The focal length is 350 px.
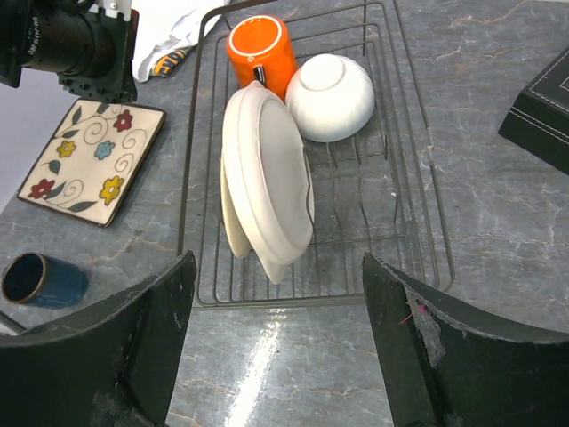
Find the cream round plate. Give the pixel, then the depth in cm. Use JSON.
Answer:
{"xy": [267, 178], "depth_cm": 29.5}

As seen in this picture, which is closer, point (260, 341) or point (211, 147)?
point (260, 341)

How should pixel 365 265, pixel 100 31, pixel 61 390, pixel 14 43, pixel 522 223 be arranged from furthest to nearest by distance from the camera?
1. pixel 522 223
2. pixel 100 31
3. pixel 14 43
4. pixel 365 265
5. pixel 61 390

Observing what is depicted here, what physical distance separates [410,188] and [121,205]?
1.367ft

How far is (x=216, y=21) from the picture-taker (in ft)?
2.048

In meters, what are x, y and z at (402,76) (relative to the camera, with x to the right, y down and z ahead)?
(0.171, -0.196, 0.495)

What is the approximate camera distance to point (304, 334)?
0.394 meters

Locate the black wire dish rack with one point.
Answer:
(311, 301)

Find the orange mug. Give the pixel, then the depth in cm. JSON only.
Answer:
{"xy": [260, 49], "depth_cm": 43.1}

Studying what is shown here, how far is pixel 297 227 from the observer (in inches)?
13.76

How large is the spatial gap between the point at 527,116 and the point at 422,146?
0.373 ft

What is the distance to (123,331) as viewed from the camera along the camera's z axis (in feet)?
0.269

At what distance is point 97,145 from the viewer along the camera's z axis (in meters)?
0.580

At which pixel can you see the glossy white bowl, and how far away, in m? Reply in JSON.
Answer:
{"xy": [329, 93], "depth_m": 0.414}

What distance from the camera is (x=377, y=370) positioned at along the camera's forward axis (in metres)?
0.362

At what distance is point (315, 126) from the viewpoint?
0.433 metres

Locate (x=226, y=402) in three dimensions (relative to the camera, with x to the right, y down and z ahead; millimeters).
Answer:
(-63, 210, 386)

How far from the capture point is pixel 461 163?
1.392 feet

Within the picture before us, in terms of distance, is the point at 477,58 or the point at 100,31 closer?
the point at 100,31

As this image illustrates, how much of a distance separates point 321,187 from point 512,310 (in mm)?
252

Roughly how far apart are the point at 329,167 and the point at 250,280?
0.180m
